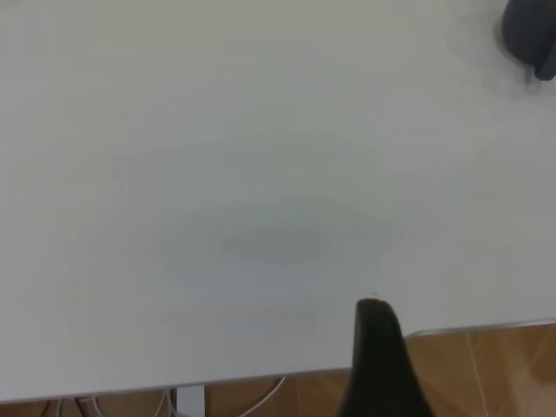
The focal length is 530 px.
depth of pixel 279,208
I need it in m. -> Around 0.520 meters.
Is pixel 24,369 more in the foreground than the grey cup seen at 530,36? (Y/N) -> Y
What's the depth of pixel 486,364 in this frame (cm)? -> Roughly 131.4 centimeters.
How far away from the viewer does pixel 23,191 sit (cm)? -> The camera is 53.1 centimeters from pixel 23,191.
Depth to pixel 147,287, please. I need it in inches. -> Pixel 147,287 sits about 19.2 inches away.
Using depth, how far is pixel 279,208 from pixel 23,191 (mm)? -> ~253 millimeters
